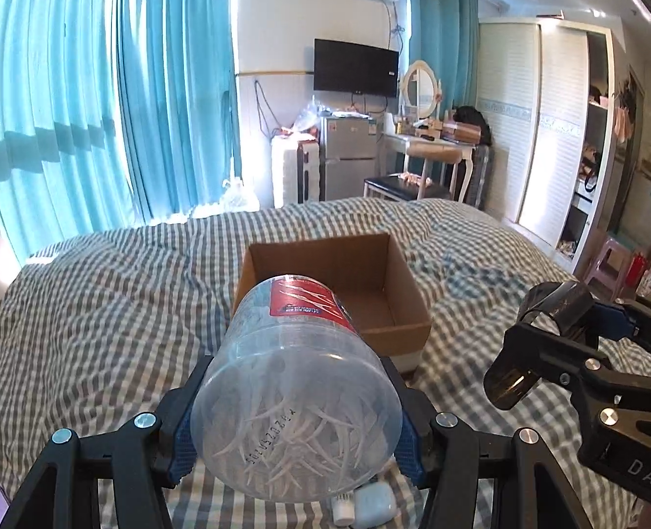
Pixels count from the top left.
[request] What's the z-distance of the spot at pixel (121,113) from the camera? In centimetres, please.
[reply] about 163.6 cm
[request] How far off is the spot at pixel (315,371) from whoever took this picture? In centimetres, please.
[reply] about 7.3 cm
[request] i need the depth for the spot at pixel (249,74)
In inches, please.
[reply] about 74.1 in
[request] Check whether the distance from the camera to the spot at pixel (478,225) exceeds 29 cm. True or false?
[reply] true
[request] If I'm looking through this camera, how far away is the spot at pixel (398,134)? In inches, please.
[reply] about 87.2 in
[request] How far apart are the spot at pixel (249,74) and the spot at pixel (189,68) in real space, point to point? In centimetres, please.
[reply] about 46.7 cm
